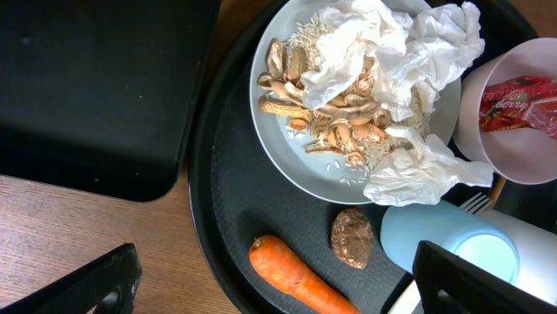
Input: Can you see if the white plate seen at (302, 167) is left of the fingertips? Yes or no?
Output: No
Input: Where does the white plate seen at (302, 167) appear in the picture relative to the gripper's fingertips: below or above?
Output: Above
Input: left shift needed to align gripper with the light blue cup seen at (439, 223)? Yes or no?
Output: No
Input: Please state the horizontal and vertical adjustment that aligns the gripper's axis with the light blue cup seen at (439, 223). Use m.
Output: 0.120 right, 0.064 down
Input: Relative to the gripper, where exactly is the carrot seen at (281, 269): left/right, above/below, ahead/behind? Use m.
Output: 0.002 right, 0.108 down, 0.094 forward
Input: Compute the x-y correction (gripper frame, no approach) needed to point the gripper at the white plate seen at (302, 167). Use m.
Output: 0.020 right, 0.044 down
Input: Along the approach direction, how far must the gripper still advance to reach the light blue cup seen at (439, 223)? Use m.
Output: 0.096
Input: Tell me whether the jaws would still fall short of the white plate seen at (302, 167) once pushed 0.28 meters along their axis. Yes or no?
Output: No
